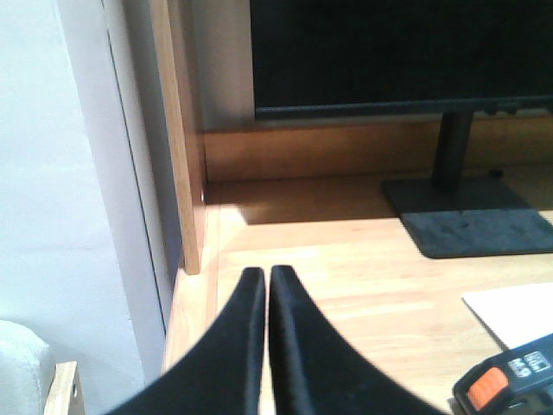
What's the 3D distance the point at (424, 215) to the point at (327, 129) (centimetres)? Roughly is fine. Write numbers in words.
Nineteen centimetres.
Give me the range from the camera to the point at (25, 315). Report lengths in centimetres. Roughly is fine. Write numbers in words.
Forty-six centimetres.
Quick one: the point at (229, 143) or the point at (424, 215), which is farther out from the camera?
The point at (229, 143).
